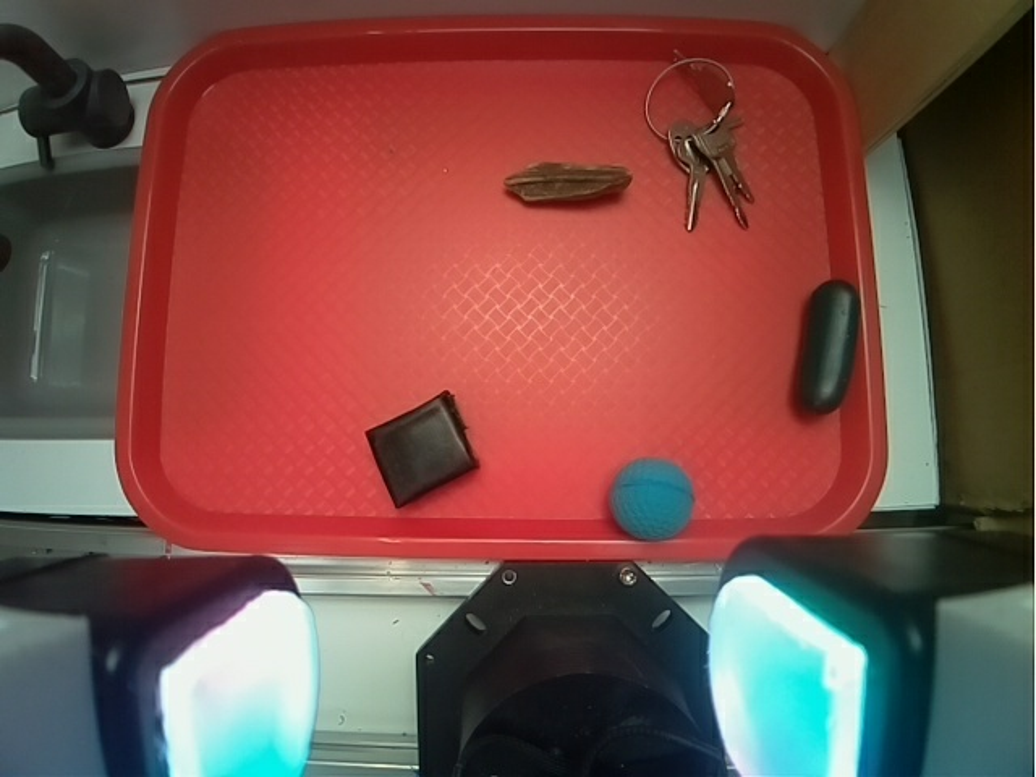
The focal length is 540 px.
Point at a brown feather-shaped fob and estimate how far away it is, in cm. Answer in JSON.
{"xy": [567, 183], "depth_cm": 29.7}
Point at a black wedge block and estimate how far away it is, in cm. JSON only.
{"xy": [421, 447], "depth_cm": 27.8}
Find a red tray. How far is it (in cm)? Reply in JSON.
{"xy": [486, 525], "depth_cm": 28.4}
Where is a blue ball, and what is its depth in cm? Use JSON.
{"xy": [654, 497], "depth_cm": 25.9}
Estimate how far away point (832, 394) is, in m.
0.272
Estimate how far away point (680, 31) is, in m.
0.299
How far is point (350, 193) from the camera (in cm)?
30.6
